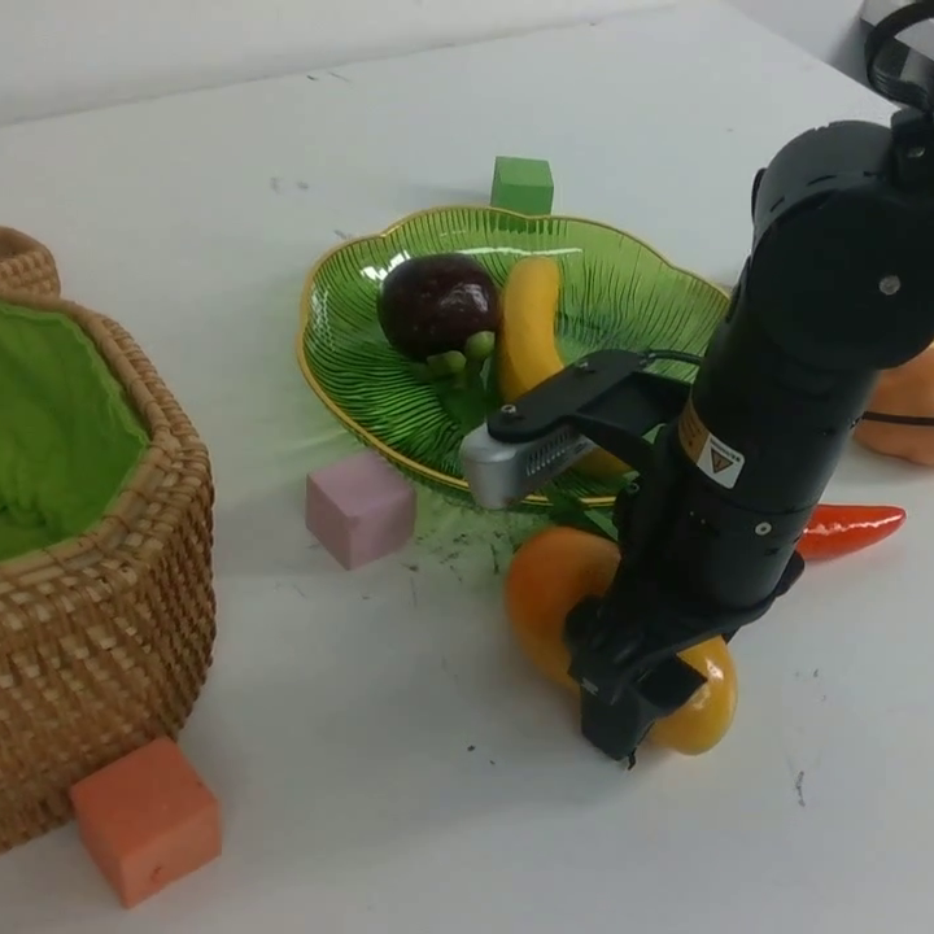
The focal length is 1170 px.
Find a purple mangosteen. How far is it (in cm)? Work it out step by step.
Pixel: (435, 306)
Endpoints: (379, 315), (499, 303)
Size in pixels = sqrt((499 - 379)^2 + (315 - 303)^2) = 121 px
Physical size ≈ 6.1 cm
Depth = focal length * physical size / size in pixels = 1170 * 6.1 / 121 = 59.0 cm
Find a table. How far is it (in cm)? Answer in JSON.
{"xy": [375, 693], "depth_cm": 48.3}
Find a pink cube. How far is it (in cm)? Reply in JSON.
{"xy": [358, 507], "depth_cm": 50.2}
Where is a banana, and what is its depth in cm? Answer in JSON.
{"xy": [528, 324], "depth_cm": 60.4}
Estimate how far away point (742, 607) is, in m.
0.42
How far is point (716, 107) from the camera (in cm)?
92.6
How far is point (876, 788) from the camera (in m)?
0.49
